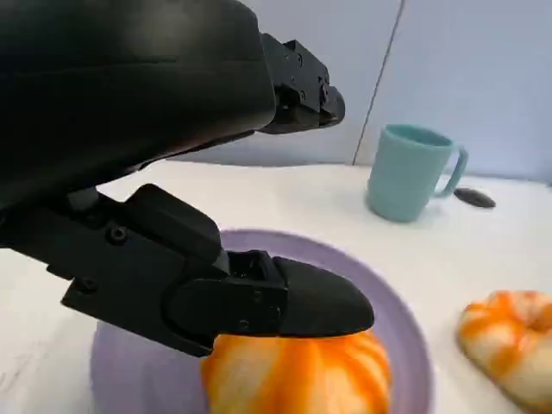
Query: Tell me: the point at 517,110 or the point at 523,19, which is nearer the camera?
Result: The point at 523,19
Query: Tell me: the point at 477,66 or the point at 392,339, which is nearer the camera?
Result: The point at 392,339
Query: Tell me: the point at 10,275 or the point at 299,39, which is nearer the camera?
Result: The point at 10,275
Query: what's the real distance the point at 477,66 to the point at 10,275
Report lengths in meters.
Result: 0.520 m
